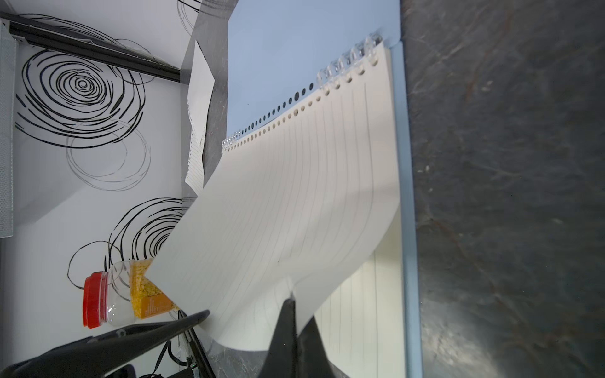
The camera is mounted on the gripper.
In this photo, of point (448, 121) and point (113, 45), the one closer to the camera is point (448, 121).
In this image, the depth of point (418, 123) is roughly 105 millimetres.
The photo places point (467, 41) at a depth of 90 millimetres.
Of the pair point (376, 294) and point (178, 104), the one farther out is point (178, 104).
